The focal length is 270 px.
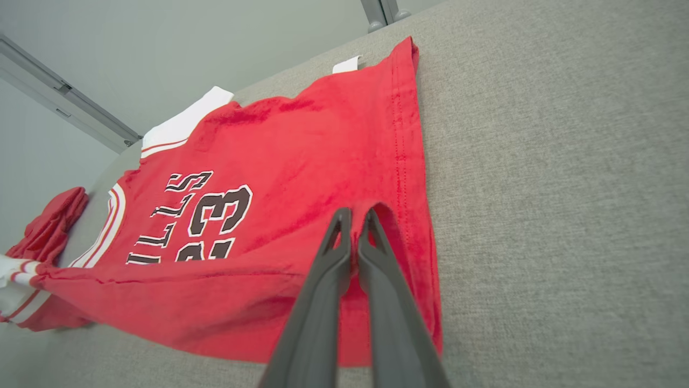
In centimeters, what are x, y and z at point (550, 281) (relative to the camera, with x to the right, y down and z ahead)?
(9.3, 4.0, 11.7)

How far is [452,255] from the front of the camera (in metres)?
0.14

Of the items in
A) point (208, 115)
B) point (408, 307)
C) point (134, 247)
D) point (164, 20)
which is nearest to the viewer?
point (408, 307)

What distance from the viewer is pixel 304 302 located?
66 millimetres

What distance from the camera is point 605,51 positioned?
16.4 centimetres

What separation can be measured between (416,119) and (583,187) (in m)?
0.10

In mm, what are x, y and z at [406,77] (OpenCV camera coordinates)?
(47, -87, 201)

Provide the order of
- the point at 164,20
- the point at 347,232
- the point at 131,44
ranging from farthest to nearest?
the point at 131,44
the point at 164,20
the point at 347,232

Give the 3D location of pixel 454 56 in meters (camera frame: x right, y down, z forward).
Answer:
(0.093, -0.116, 0.224)

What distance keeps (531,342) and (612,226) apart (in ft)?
0.21

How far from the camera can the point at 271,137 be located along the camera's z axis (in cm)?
25.6

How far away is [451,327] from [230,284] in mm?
121

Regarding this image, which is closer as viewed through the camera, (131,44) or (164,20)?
(164,20)

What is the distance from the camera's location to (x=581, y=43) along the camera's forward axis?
176 mm

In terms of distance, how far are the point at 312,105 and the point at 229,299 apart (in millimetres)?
183

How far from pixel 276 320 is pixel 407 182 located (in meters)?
0.11

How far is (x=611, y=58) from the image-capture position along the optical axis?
0.525 ft

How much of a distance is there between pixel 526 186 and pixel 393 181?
7.1 centimetres

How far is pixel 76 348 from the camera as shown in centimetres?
24.9

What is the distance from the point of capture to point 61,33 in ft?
2.24

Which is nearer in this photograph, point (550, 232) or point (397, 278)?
point (397, 278)

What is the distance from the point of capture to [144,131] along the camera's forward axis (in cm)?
98.2

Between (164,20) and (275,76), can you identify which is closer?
(275,76)
